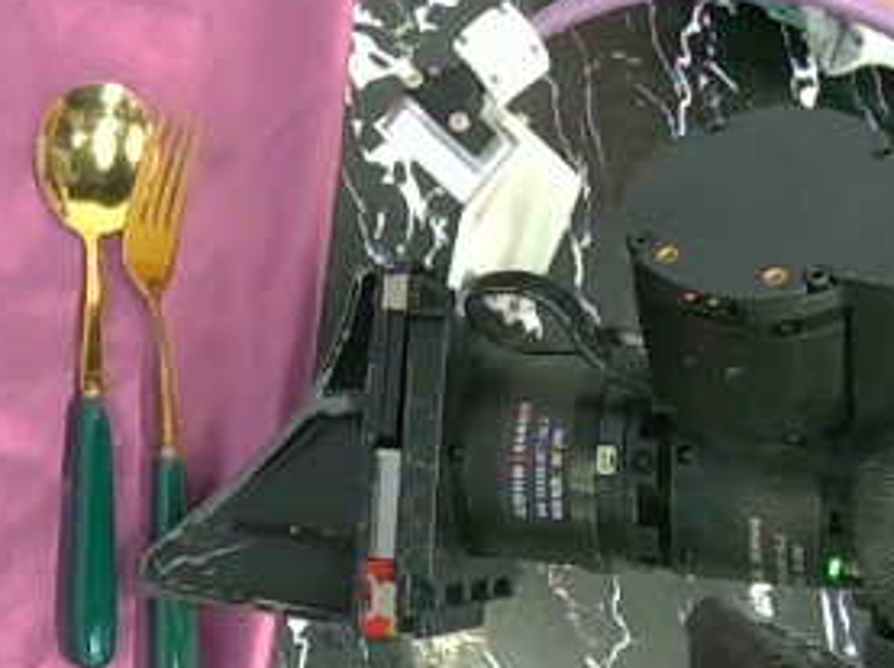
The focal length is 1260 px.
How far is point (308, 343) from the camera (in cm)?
42.7
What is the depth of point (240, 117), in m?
0.43
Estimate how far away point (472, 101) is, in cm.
34.5
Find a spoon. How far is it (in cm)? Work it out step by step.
Pixel: (95, 130)
Edge pixels: (61, 609), (99, 84)
Size in the image = sqrt((99 - 61)**2 + (609 - 84)**2) = 526 px
True size ~ 16.7 cm
Depth = focal length * true size / size in the image = 1260 * 16.7 / 526 = 40.0 cm
